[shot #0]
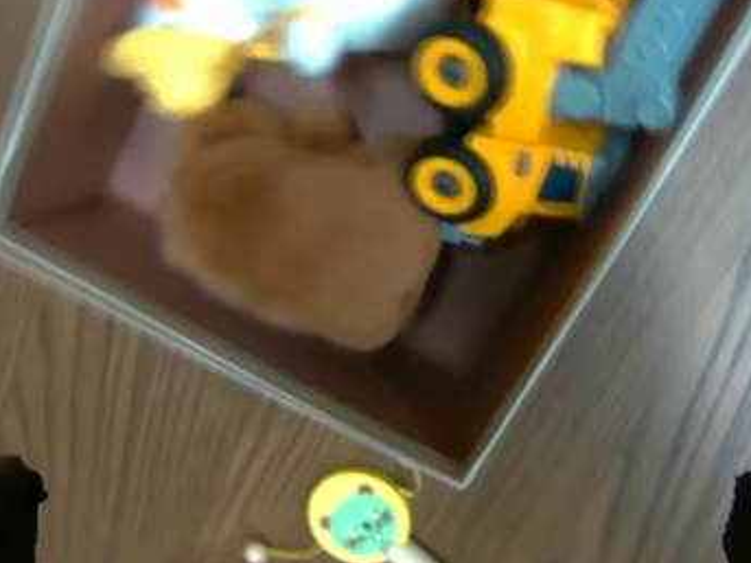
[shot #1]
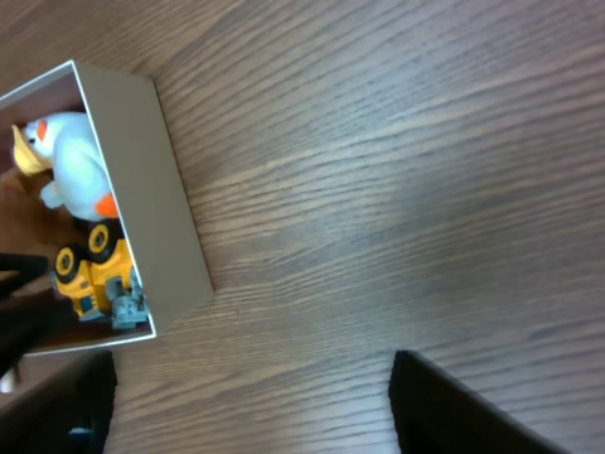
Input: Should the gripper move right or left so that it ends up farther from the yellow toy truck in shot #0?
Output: left
